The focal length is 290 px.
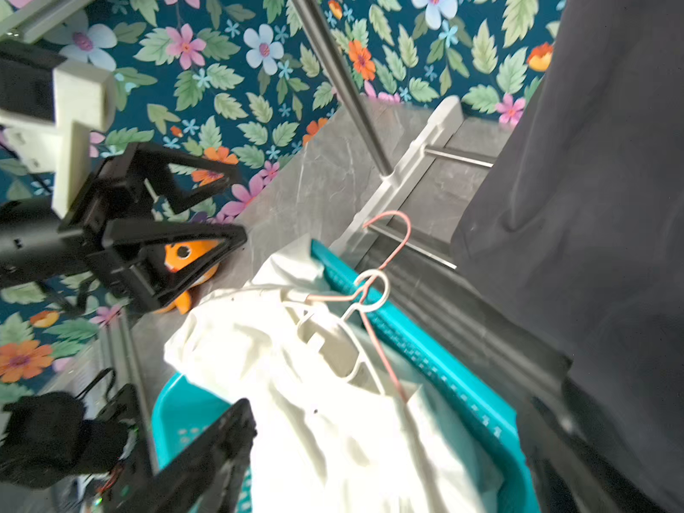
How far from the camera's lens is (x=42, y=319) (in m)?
0.67

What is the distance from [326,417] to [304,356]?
55mm

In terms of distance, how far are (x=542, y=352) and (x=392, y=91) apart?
58.3 cm

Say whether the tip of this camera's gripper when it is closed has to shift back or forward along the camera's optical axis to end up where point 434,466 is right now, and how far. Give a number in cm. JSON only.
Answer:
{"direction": "forward", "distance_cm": 9.9}

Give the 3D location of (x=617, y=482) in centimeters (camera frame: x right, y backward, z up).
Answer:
(5.9, -5.5, -4.5)

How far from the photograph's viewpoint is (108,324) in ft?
2.39

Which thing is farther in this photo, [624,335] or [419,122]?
[419,122]

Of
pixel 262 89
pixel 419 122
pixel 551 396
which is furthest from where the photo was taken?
pixel 262 89

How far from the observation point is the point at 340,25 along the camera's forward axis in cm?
62.2

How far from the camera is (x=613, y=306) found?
19.4 cm

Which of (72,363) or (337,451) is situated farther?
(72,363)

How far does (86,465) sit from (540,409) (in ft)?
1.92

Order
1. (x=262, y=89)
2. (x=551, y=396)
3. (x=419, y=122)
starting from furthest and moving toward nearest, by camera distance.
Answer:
(x=262, y=89) → (x=419, y=122) → (x=551, y=396)

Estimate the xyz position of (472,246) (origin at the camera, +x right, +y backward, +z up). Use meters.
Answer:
(0.157, -0.327, 0.012)

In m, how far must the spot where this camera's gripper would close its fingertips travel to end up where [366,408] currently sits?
0.14

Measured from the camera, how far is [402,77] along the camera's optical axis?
0.58m

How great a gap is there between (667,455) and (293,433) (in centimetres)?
26.4

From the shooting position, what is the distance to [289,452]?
237 mm

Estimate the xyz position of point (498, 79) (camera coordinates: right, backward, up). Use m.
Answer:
(0.245, -0.415, 0.257)

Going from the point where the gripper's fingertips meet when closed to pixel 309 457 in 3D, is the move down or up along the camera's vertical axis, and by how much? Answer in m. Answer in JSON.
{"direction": "down", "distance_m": 0.092}

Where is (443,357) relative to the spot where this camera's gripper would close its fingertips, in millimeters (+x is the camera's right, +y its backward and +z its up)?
(74, -142, -31)

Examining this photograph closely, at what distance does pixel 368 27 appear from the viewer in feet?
1.83

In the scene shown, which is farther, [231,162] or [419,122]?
[231,162]

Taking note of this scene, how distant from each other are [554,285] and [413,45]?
1.534ft

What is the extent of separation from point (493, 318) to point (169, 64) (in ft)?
2.32

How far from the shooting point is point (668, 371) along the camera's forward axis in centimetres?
16.4

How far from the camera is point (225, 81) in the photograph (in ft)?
2.14
